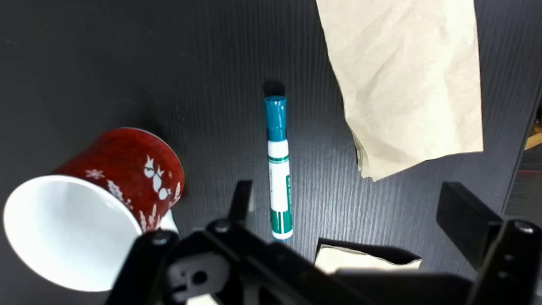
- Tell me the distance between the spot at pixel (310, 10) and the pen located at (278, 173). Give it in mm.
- ~130mm
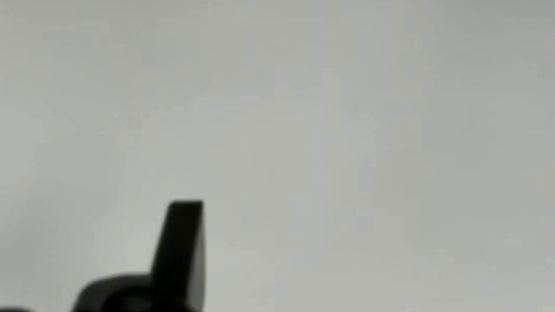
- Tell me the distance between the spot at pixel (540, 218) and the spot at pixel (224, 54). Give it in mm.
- ~299mm
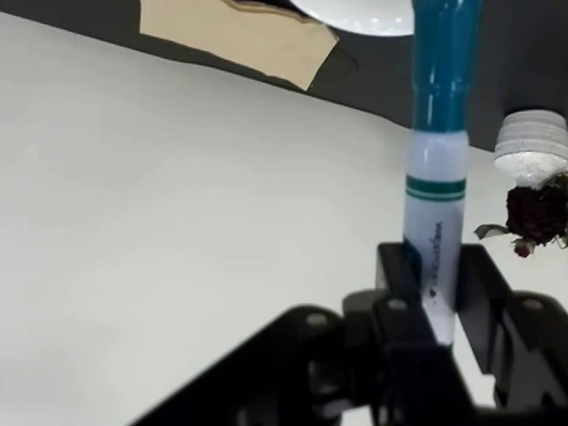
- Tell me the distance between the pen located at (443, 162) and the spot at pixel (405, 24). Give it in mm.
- ~168mm
